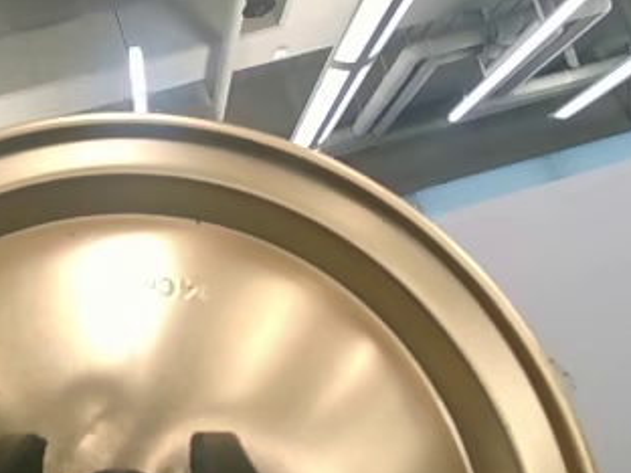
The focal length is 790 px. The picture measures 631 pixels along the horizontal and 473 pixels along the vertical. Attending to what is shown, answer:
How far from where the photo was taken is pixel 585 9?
192.20 inches

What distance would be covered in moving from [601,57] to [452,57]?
103.6cm

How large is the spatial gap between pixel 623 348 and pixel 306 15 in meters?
4.005

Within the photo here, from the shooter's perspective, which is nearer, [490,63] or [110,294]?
[110,294]

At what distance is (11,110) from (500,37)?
10.051 feet

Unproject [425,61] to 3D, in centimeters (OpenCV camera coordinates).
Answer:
(67.3, -109.6, 514.5)

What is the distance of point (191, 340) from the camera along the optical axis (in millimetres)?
146

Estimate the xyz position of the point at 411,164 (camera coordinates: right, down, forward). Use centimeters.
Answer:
(64.2, -49.0, 560.9)

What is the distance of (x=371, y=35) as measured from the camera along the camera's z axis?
332.5 centimetres

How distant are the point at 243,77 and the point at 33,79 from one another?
4.508 ft

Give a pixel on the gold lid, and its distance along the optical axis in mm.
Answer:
(126,314), 145 mm

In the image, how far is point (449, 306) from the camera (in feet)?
0.500

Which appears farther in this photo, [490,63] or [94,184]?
[490,63]

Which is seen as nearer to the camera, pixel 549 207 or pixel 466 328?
pixel 466 328

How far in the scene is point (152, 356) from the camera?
0.470 feet

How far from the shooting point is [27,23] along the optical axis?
8.691 ft

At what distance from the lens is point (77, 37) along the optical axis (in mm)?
3864

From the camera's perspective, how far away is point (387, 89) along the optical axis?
5.309m
